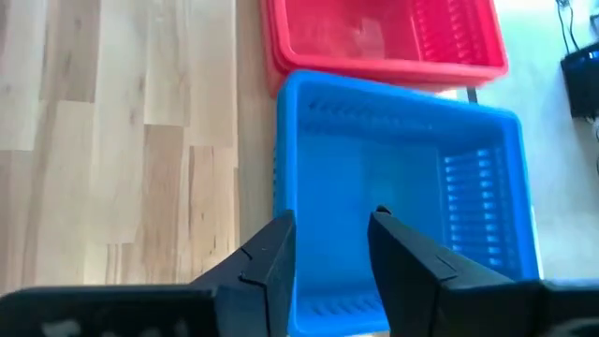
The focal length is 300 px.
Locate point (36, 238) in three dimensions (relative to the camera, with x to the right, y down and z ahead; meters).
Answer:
(-0.237, 0.060, 0.263)

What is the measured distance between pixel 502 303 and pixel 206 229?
30.8 cm

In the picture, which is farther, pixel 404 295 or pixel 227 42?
pixel 227 42

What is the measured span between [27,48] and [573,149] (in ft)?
9.074

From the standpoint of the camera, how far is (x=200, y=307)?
35 millimetres

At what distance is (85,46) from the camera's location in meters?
0.303

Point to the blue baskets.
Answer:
(402,187)

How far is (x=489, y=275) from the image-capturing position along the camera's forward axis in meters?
0.062

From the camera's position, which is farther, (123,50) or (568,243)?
(568,243)

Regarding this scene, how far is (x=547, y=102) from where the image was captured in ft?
6.708

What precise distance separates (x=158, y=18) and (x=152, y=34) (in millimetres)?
22

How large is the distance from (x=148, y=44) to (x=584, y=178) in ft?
8.919

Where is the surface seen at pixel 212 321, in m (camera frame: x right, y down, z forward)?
(-0.011, 0.018, 0.035)

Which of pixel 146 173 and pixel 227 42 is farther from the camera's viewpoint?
pixel 227 42

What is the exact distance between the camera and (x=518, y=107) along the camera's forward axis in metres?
1.919

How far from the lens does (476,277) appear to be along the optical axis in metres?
0.061

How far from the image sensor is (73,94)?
29.2 centimetres

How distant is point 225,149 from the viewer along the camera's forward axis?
1.115ft
